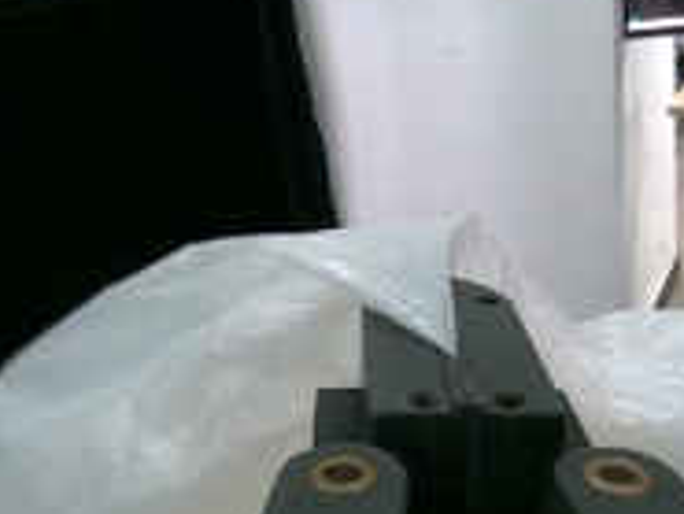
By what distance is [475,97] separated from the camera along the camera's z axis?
1838mm

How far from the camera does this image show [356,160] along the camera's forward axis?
6.635 ft

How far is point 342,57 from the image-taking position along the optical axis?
1.94 meters

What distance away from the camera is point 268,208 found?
1.60 m

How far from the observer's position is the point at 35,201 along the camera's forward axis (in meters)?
1.45

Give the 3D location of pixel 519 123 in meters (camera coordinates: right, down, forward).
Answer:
(0.400, -0.297, 1.815)

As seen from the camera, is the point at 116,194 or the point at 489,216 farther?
the point at 489,216

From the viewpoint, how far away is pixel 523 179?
1855 mm

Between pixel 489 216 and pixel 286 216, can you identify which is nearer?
pixel 286 216

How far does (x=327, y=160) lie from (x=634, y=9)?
0.79 m

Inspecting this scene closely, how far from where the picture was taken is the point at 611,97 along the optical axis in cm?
171.7

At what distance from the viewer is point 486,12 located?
176.1cm

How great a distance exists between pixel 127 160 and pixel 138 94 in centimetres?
13.1

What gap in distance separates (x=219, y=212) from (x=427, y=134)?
56.2 cm

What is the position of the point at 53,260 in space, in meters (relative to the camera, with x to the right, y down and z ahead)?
(-0.529, 0.008, 1.487)

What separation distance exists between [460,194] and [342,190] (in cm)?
31.4

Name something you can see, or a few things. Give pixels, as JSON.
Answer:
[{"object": "bag", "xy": [134, 430]}]
